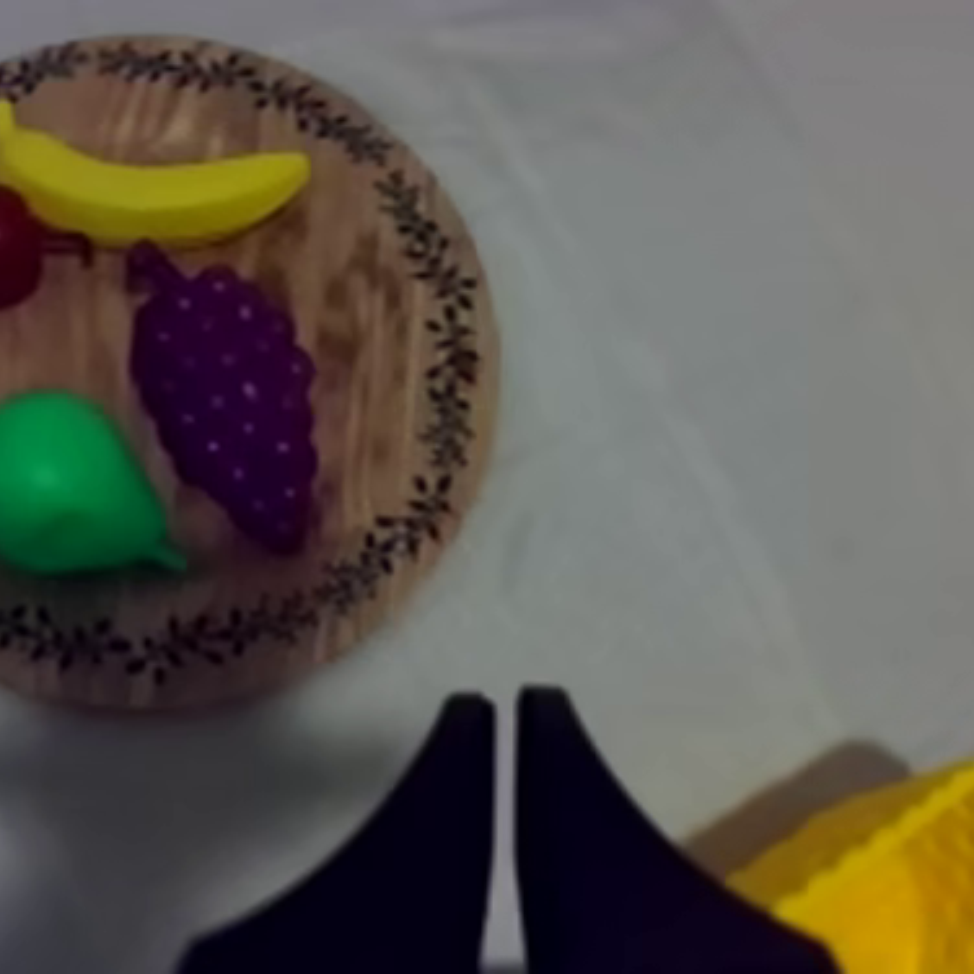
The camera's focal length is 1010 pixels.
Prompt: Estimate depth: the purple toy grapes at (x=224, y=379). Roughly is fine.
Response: approximately 0.35 m

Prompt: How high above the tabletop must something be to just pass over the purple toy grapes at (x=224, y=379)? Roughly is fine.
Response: approximately 0.05 m

